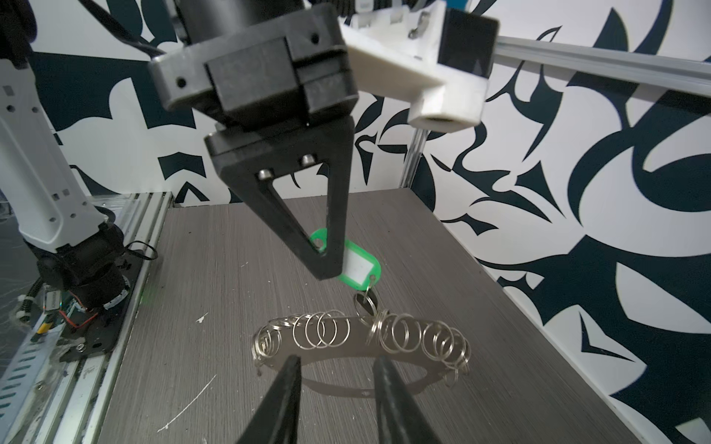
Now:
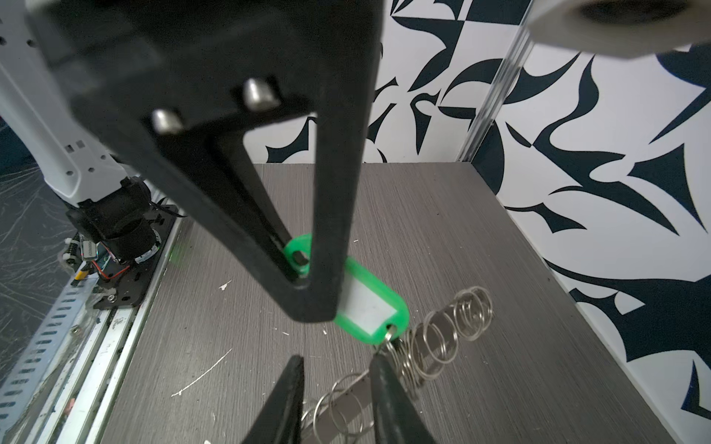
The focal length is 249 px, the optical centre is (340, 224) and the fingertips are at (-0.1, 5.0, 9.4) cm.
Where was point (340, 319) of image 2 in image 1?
[342, 277]
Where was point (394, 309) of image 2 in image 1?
[372, 264]
